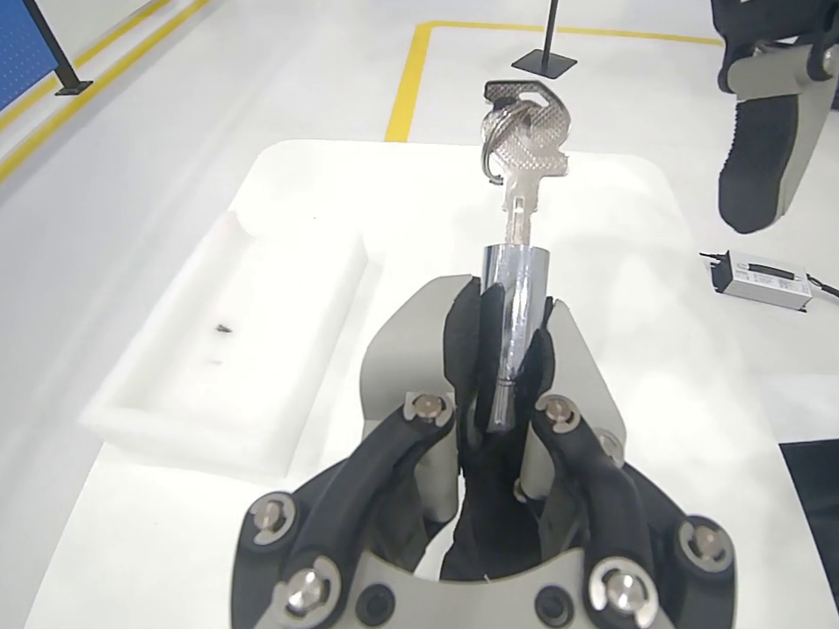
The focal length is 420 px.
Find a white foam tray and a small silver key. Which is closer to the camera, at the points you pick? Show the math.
White foam tray: at (215, 385), depth ≈ 37.2 cm
Small silver key: at (527, 124), depth ≈ 12.1 cm
Compare the depths: 12.1 < 37.2
Closer to the camera: small silver key
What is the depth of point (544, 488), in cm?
8.4
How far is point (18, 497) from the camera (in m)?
0.866
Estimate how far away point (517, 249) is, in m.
0.112
